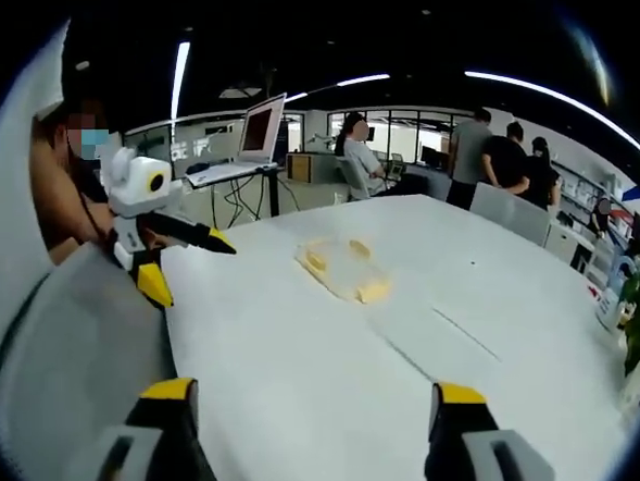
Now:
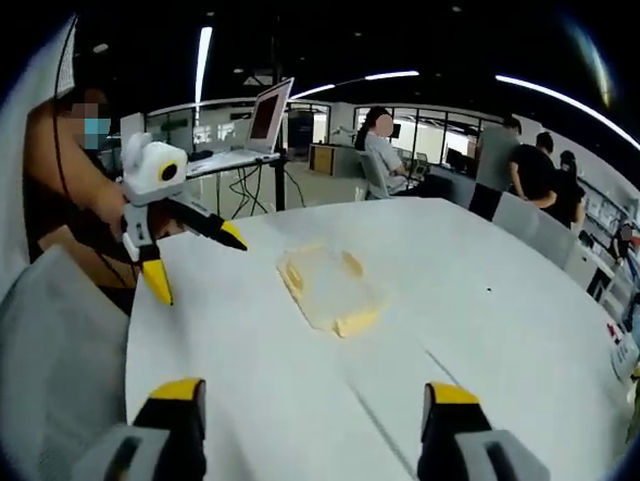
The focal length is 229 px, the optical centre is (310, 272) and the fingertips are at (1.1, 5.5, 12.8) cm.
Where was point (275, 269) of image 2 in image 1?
[293, 259]
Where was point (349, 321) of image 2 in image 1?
[368, 291]
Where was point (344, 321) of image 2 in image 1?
[365, 291]
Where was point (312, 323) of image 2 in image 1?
[337, 294]
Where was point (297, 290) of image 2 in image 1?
[320, 271]
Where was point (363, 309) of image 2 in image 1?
[376, 282]
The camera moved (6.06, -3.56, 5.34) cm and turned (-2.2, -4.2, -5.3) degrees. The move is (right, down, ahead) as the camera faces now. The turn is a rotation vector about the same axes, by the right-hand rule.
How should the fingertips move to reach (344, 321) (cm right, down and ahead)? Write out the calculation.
Match in image 1: (365, 291)
Lens distortion: small
Without the rotation = (365, 291) rotated by (2.2, 4.2, 5.3) degrees = (381, 288)
Shift in x = 381 - 344 = 37 px
Pixels from centre = 381 - 310 = 71 px
Depth = (focal length × move right - pixels from centre × move ahead) / shift = (229 × 6.06 - 71 × 5.34) / 37 = (1387.74 - 379.14) / 37 = 1008.6 / 37 = 27.3 cm
Right of the camera ≈ 4.2 cm
Down from the camera ≈ 6.0 cm
From the fingertips = (right, down, depth) - fingertips = (4.2, 6.0, 27.3) - (1.1, 5.5, 12.8) = (3.1, 0.5, 14.5) cm
Would closing now pinch that exact spot? no
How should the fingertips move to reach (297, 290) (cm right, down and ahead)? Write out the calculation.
Match in image 1: (320, 271)
Lens distortion: small
Without the rotation = (320, 271) rotated by (2.2, 4.2, 5.3) degrees = (337, 264)
Shift in x = 337 - 297 = 40 px
Pixels from centre = 337 - 310 = 27 px
Depth = (focal length × move right - pixels from centre × move ahead) / shift = (229 × 6.06 - 27 × 5.34) / 40 = (1387.74 - 144.18) / 40 = 1243.56 / 40 = 31.1 cm
Right of the camera = (x - centre x) × depth / focal length = (297 - 310) × 31.1 / 229 = -1.8 cm
Down from the camera = (y - centre y) × depth / focal length = (290 - 272) × 31.1 / 229 = 2.4 cm
From the fingertips = (right, down, depth) - fingertips = (-1.8, 2.4, 31.1) - (1.1, 5.5, 12.8) = (-2.9, -3.1, 18.3) cm
Would closing now pinch that exact spot? no
